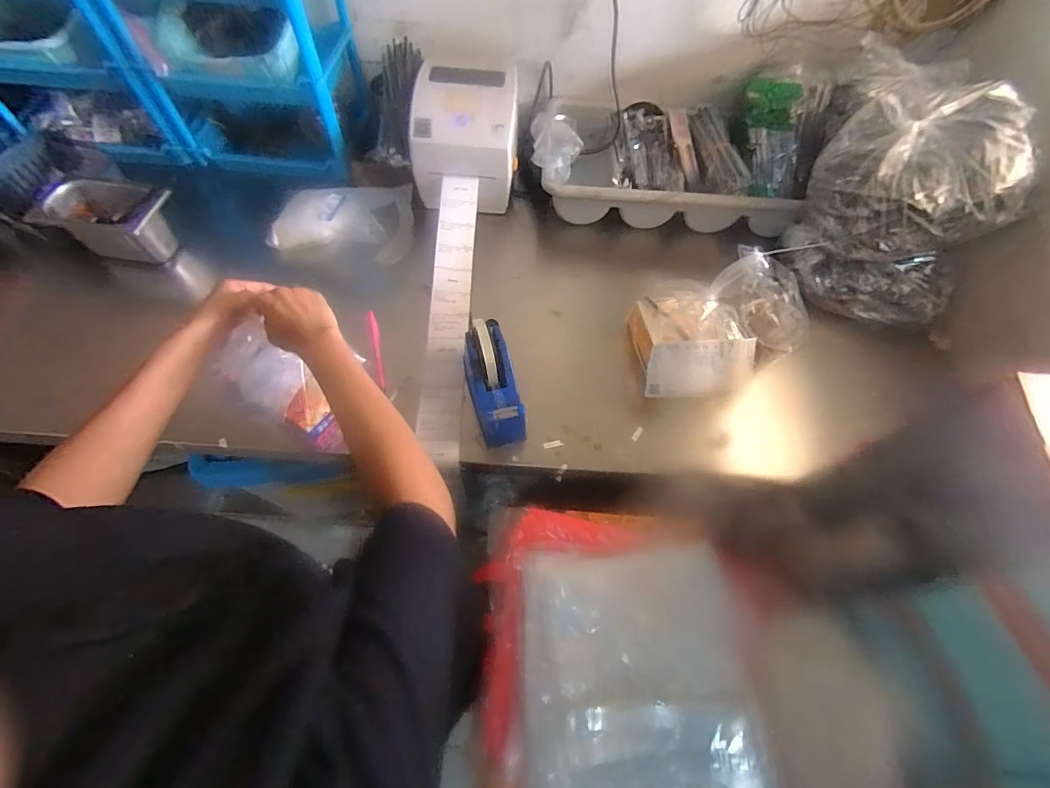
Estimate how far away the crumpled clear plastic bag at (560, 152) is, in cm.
79.6
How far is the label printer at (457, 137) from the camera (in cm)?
82.1
